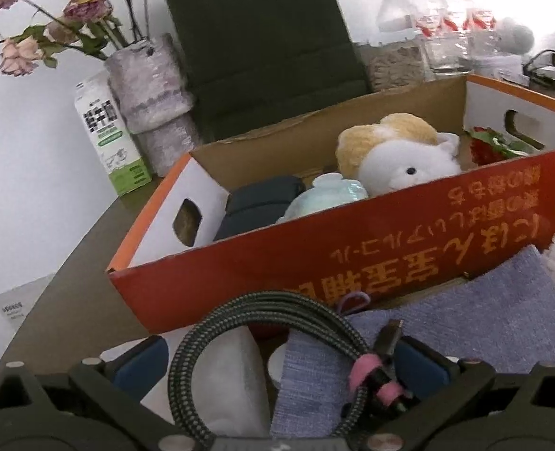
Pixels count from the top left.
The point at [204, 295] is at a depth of 0.182 metres.
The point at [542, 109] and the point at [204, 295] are 0.293 metres apart.
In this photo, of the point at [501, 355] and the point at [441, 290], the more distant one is the point at [441, 290].
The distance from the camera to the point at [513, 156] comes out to 0.225 metres.
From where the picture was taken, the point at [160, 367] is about 0.124 metres away.
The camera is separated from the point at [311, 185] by 0.371 metres.
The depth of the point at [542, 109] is 0.221 metres.
